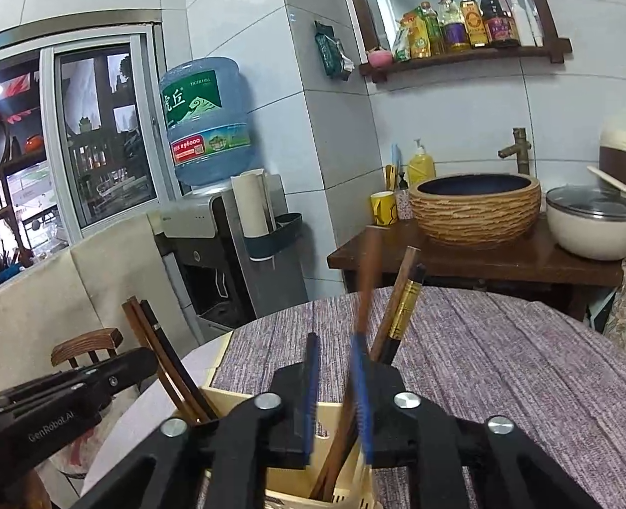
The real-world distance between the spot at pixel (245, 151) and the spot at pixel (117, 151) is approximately 50.0 cm.
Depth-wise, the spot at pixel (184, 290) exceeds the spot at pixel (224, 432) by 97.3 cm.
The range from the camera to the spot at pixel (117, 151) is 88.9 cm.
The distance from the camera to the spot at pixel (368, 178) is 106.4 cm.
